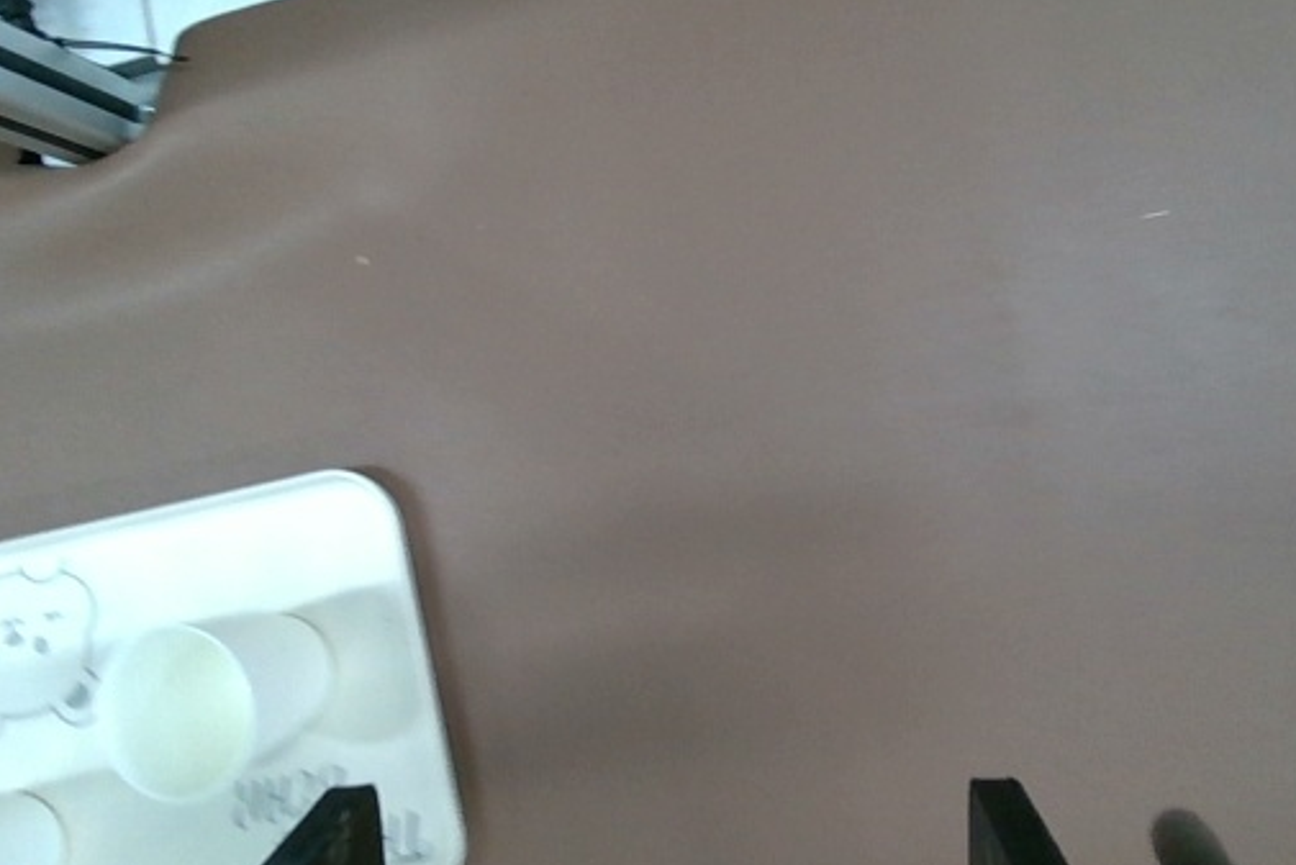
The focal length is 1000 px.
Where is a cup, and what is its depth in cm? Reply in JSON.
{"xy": [201, 699], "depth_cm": 44.1}
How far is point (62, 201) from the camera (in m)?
0.524
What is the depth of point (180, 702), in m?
0.439
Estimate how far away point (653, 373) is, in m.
0.476
